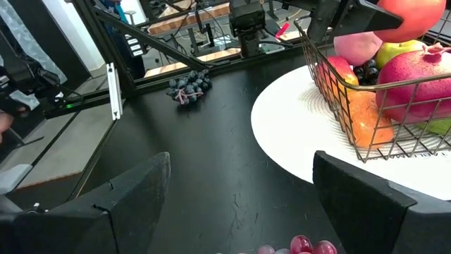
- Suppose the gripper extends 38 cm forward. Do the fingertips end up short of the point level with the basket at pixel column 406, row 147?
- Nope.
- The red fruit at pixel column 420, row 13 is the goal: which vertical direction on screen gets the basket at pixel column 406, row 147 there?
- Up.
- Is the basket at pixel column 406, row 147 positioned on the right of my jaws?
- Yep.
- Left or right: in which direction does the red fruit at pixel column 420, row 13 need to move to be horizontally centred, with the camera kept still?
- Left.
